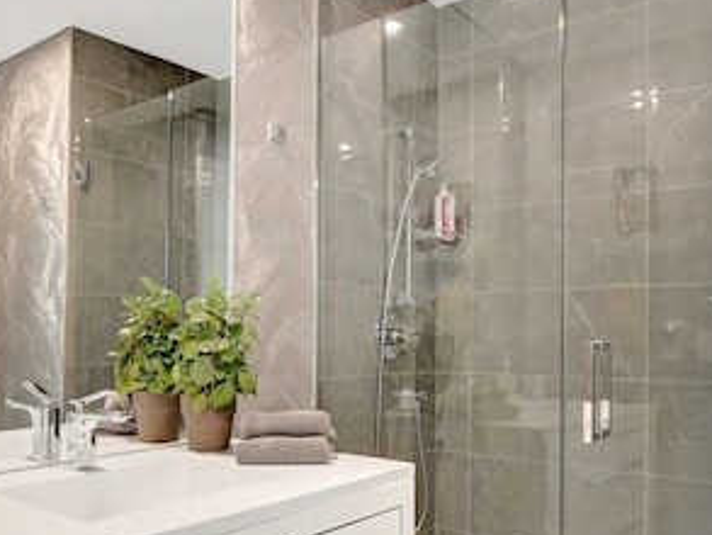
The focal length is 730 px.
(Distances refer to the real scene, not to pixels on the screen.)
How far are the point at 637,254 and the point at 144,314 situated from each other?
1.47 m

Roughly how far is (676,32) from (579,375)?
1.06 m

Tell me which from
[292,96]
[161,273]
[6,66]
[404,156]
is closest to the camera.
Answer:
[6,66]

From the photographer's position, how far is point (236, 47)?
75.7 inches

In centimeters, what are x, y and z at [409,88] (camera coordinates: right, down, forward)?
(18, -60, 257)

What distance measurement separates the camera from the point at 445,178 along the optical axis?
263cm

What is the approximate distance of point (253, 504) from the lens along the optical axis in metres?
1.14

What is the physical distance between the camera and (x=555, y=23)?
2.46m

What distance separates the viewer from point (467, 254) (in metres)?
2.59

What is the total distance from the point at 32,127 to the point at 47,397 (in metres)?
0.55

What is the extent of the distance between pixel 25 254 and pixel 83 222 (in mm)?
164

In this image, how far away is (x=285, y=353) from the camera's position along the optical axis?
1995 millimetres

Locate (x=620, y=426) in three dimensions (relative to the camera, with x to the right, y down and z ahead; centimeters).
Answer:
(81, 49, 225)

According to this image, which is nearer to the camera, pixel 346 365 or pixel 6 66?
pixel 6 66

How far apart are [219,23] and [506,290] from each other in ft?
4.15

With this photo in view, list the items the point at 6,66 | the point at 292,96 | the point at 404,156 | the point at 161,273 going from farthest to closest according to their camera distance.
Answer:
the point at 404,156 > the point at 292,96 > the point at 161,273 > the point at 6,66

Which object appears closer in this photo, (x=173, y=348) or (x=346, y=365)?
(x=173, y=348)

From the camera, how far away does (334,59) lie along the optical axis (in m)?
2.29

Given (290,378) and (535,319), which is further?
(535,319)

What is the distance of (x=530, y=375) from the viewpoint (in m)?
2.43

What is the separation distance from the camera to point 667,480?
86.6 inches

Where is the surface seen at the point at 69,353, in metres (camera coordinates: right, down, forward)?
(-0.62, 0.19, 1.54)

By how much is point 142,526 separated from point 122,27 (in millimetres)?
1169
